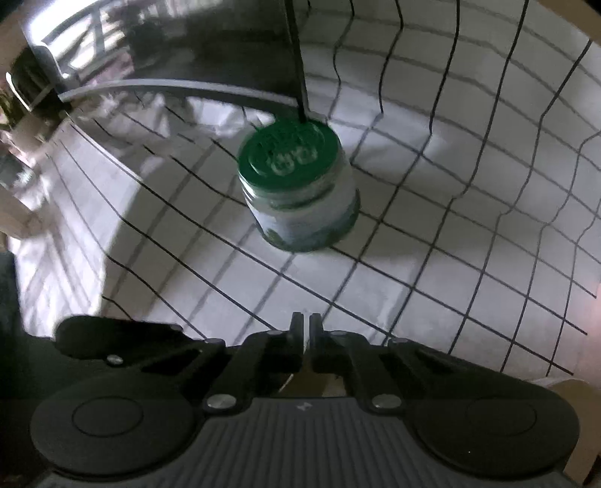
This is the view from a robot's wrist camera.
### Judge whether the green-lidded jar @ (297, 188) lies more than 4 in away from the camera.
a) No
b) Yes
b

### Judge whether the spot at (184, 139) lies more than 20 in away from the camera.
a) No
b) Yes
a

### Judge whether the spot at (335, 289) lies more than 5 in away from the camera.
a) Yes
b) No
a

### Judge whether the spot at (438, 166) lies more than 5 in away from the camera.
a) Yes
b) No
a

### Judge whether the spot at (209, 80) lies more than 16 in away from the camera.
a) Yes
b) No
b

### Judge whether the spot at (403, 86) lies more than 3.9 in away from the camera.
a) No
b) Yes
b

